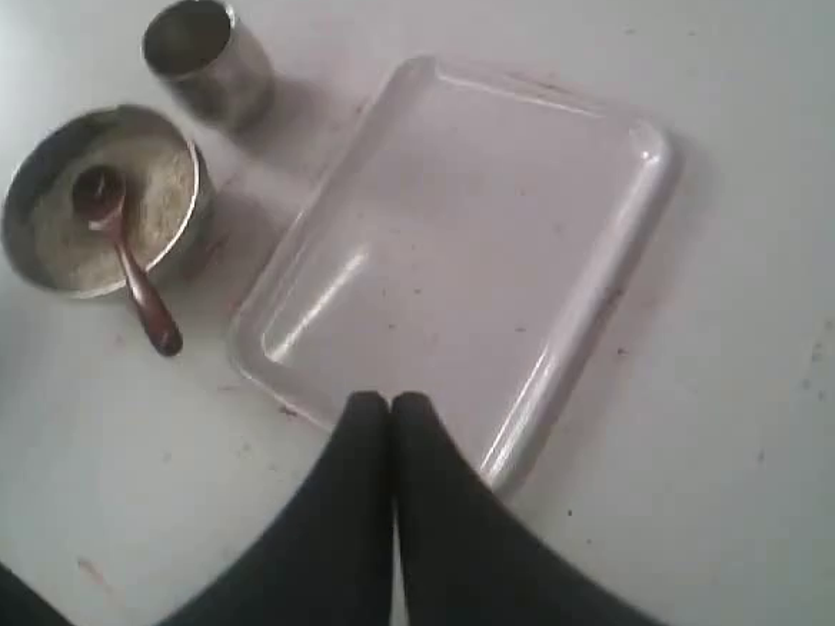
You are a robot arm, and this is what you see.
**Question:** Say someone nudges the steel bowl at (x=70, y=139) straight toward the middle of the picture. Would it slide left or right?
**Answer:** Right.

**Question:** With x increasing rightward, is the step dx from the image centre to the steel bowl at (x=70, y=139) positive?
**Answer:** No.

